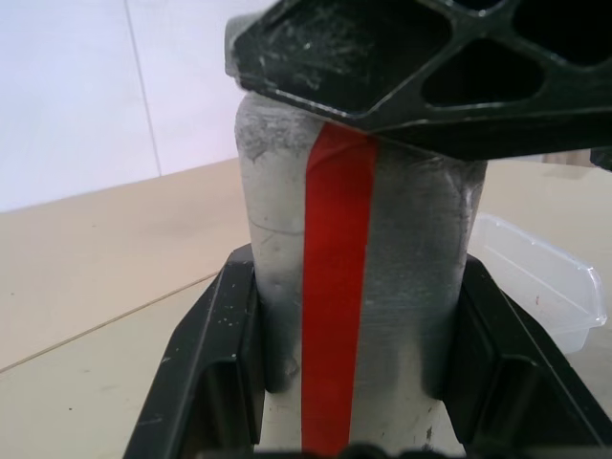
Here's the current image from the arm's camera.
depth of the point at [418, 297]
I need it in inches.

2.5 inches

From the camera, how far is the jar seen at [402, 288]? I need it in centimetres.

6.2 centimetres

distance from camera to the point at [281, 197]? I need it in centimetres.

6.0 centimetres

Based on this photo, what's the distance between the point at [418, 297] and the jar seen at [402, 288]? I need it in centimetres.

0.4 centimetres

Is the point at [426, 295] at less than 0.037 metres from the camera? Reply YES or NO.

NO

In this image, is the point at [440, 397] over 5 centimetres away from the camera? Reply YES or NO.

YES

